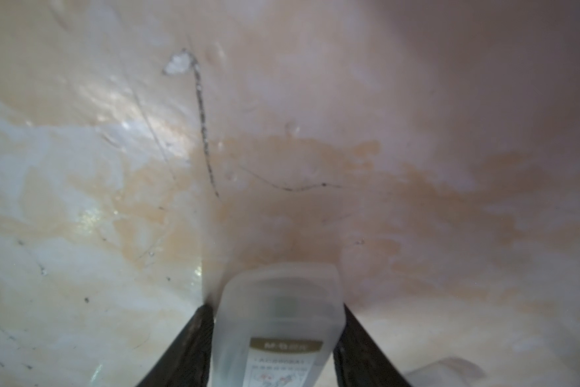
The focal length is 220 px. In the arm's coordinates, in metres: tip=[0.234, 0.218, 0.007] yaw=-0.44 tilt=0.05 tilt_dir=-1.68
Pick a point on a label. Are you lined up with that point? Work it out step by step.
Label: pixel (280, 361)
Spot straight below the gripper: (274, 319)
Error right in the picture ≈ 0.001 m
Error up in the picture ≈ 0.002 m
Picture right, in the arm's axes = (cos(yaw), sin(yaw)) = (cos(-0.44), sin(-0.44)) = (0.905, -0.426)
Picture up, in the arm's axes = (-sin(yaw), cos(yaw)) = (0.426, 0.905)
Move = error right × picture right + error up × picture up = 0.001 × (0.905, -0.426) + 0.002 × (0.426, 0.905) = (0.002, 0.001) m
Target = tip + move = (0.234, 0.218) + (0.002, 0.001) = (0.236, 0.219) m
Length of the move = √(0.002² + 0.001²) = 0.002 m
Lined up (within 0.02 m)? 0.002 < 0.02, so yes
